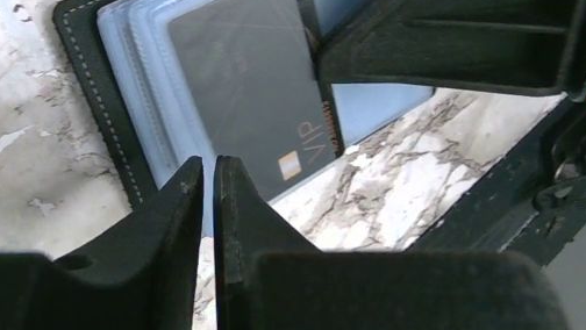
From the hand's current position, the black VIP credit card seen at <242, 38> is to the right.
